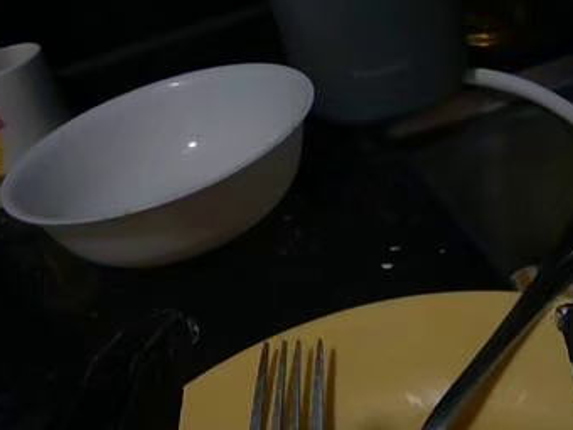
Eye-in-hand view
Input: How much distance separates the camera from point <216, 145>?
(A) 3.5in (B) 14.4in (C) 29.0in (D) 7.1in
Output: B
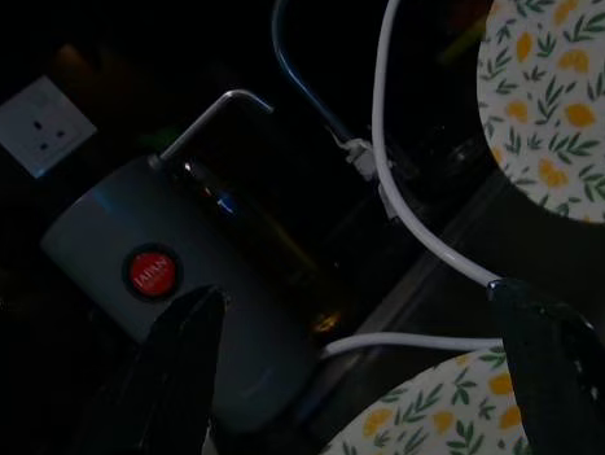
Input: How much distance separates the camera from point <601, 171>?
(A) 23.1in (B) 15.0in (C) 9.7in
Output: C
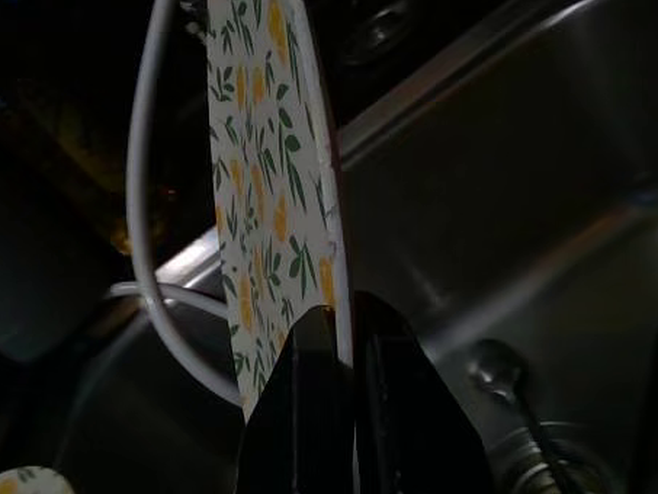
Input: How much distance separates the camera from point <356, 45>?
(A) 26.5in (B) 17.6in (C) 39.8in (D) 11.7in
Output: B
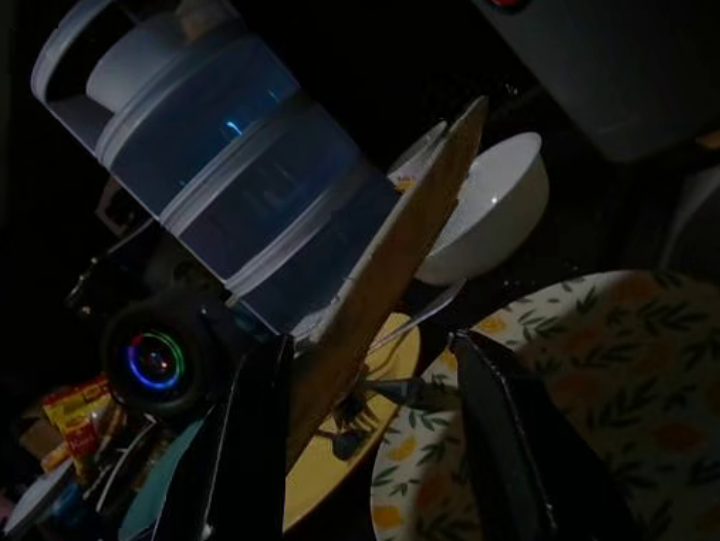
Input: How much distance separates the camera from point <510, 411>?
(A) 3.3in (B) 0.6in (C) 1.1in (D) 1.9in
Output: A
